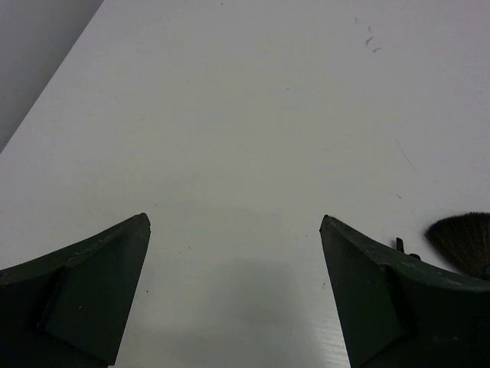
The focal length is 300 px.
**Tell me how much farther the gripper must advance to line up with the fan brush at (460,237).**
2.3cm along the approach axis.

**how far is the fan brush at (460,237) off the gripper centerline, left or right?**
15.7cm to the right.

